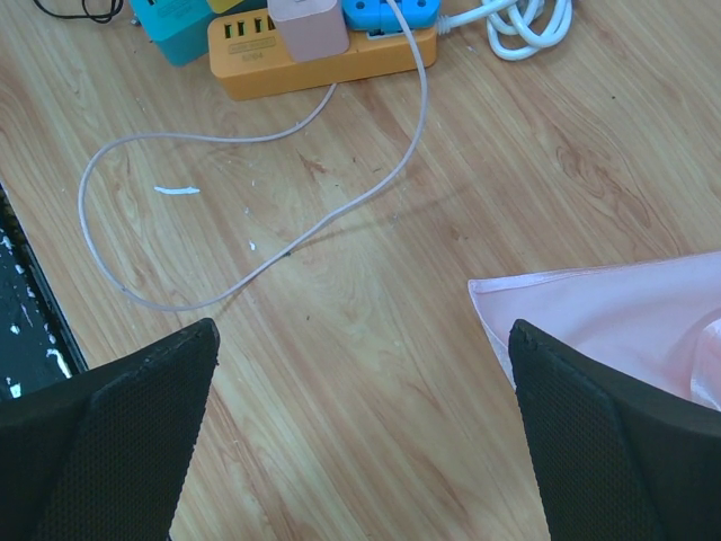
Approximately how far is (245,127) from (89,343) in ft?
0.610

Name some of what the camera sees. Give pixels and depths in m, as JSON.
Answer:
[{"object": "plug", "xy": [305, 23], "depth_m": 0.294}]

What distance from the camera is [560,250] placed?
32.4 cm

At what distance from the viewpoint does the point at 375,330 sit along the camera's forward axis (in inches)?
12.76

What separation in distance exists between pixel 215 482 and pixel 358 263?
16.9 centimetres

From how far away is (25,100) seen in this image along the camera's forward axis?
1.245ft

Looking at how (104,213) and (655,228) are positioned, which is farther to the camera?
(104,213)

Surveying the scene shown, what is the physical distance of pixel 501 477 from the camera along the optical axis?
0.300 meters

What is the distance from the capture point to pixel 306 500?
1.007ft

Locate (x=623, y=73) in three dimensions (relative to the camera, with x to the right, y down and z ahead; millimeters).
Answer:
(194, -145, 345)

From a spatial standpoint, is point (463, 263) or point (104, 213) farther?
point (104, 213)

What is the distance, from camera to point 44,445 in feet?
0.247

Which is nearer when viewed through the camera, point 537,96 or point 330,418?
point 330,418

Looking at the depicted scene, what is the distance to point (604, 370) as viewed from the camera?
3.85 inches

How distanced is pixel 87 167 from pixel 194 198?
86 mm

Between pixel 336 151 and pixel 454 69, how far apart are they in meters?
0.108

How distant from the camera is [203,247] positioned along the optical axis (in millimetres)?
345

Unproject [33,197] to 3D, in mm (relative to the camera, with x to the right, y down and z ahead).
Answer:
(-240, -53, 363)
